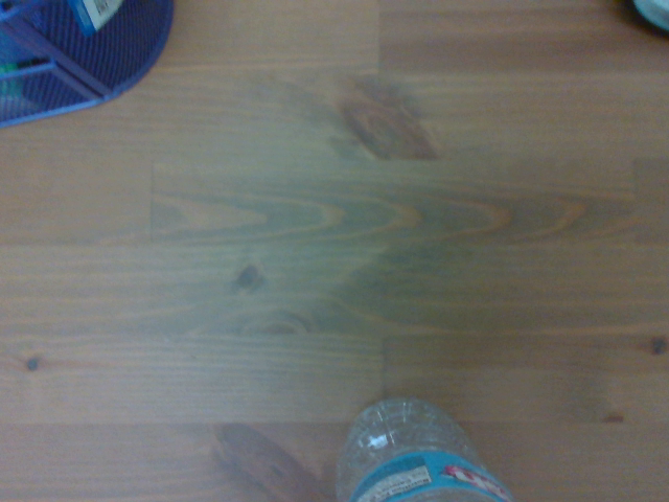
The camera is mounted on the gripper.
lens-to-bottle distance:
8.6 inches
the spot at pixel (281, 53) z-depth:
12.7 inches
